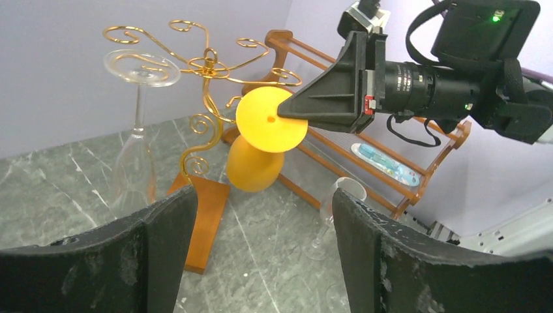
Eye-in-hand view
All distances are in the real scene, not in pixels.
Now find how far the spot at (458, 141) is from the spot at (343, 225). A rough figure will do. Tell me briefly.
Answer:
The distance is about 515 mm.
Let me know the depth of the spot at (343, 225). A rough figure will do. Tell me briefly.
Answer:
It's roughly 122 mm from the lens.
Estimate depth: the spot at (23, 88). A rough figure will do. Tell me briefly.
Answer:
Looks like 513 mm.
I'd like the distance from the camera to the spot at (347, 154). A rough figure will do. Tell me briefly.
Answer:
That's 633 mm.
